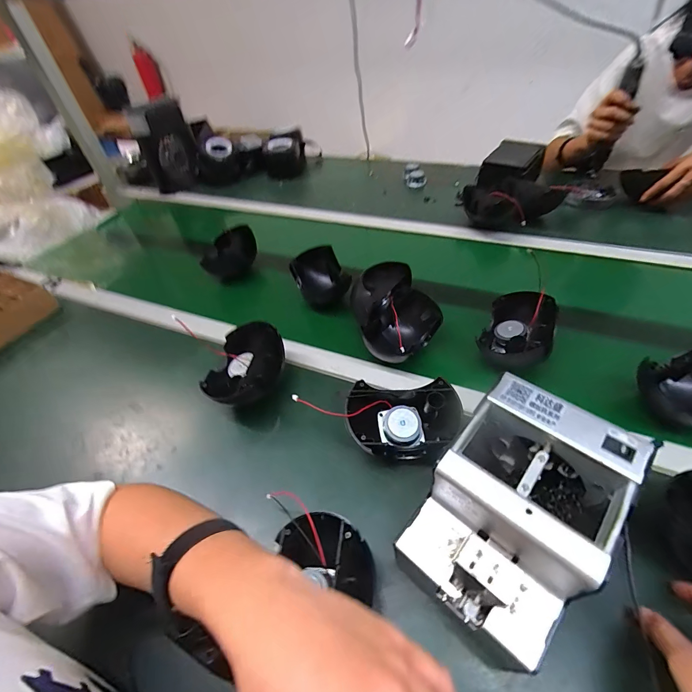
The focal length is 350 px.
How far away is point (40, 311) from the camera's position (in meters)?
0.703

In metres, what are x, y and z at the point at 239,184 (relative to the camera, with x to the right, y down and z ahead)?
(-0.336, -0.507, 1.101)

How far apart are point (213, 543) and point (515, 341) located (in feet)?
1.371

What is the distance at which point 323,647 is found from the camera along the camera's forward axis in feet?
0.585

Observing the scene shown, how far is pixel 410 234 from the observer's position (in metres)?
0.826

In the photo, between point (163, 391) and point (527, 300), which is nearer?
point (527, 300)

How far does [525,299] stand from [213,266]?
57.5 cm

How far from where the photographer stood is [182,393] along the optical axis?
1.777 feet

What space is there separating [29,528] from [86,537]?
46mm

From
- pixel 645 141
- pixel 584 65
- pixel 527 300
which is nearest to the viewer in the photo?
pixel 527 300

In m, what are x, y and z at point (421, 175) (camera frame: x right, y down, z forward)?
(0.211, -0.473, 0.963)

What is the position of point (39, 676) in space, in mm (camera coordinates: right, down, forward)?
(-177, 191, 205)

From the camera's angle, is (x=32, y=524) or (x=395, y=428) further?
(x=395, y=428)

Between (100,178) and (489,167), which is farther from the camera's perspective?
(100,178)

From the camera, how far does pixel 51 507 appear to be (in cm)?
28.9

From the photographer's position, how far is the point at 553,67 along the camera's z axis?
1459 mm

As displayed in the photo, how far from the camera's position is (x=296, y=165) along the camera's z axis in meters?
1.090

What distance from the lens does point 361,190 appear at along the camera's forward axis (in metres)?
1.045

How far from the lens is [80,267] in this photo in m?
1.431

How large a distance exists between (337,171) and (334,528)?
1063mm

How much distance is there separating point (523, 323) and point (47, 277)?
998mm

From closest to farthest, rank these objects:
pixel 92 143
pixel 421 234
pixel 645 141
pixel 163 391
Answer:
pixel 163 391, pixel 421 234, pixel 645 141, pixel 92 143

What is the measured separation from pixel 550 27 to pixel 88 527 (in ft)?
6.533
